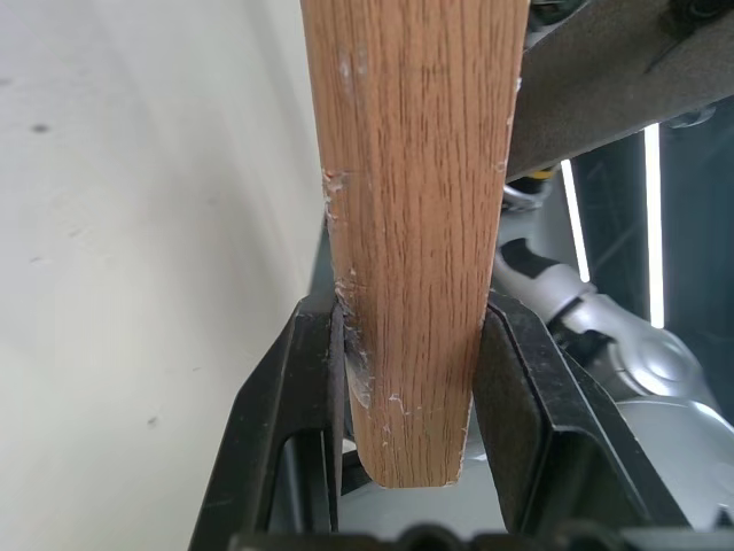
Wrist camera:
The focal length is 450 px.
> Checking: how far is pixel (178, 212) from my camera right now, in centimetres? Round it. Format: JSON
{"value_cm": 23}
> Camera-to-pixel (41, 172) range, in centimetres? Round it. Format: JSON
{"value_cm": 15}
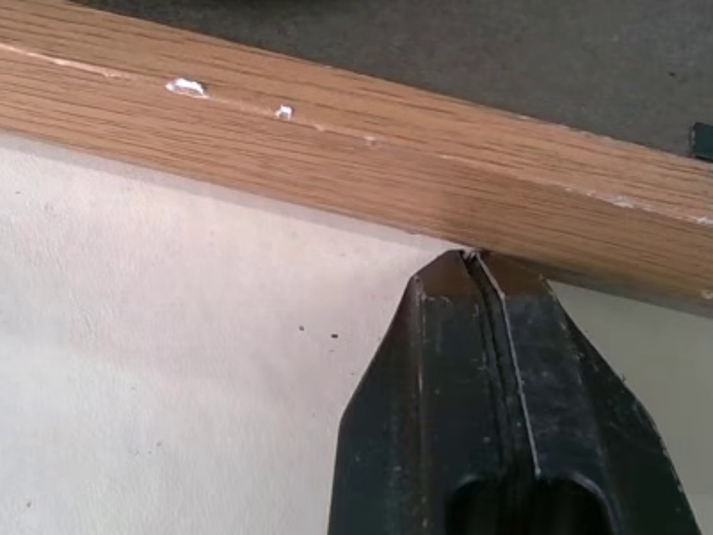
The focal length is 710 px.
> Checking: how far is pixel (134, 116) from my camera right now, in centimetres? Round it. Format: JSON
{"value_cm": 9}
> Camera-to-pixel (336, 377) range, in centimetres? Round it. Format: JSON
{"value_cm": 10}
